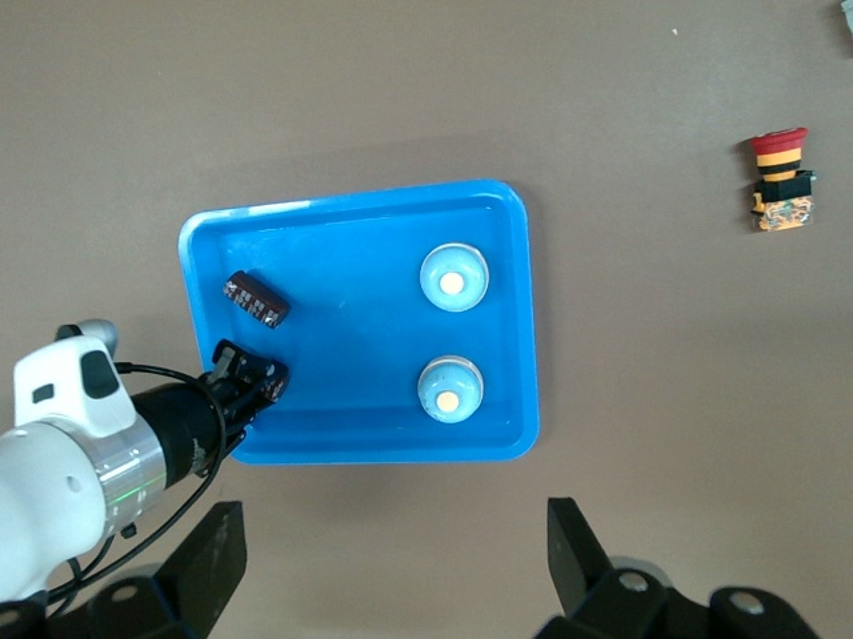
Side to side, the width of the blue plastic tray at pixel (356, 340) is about 32.6 centimeters.
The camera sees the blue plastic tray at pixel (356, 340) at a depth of 52.0 centimeters.
